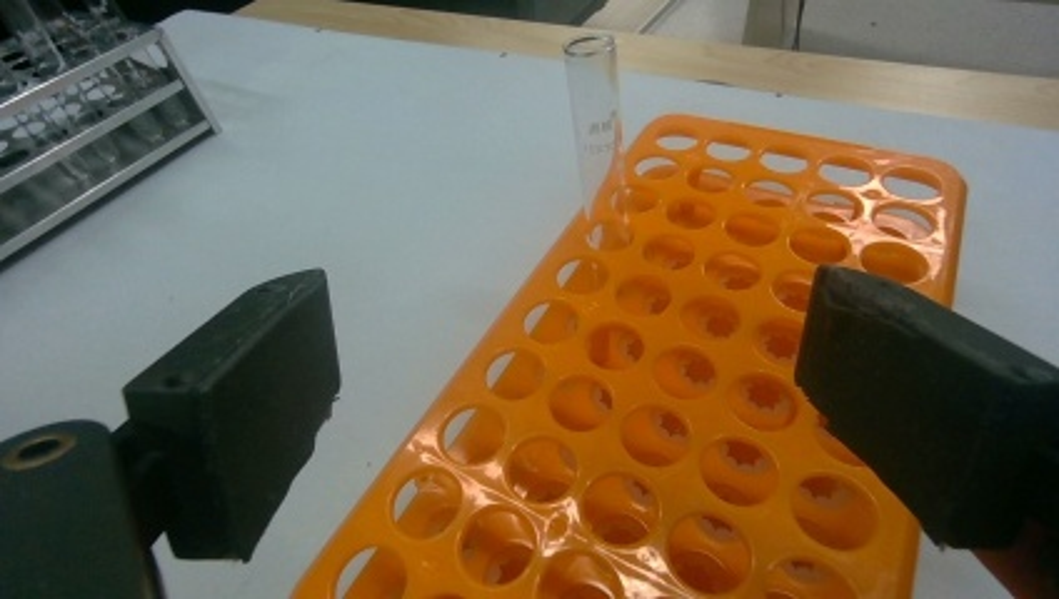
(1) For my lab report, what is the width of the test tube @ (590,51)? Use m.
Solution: 0.014 metres
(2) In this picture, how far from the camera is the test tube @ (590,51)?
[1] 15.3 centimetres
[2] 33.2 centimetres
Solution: [1] 15.3 centimetres
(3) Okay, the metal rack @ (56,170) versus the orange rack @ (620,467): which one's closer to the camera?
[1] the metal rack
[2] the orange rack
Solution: [2] the orange rack
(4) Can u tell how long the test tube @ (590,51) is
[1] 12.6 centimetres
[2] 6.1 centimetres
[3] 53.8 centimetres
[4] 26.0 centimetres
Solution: [2] 6.1 centimetres
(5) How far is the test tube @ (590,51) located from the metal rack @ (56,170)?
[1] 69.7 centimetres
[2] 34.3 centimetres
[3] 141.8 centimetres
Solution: [2] 34.3 centimetres
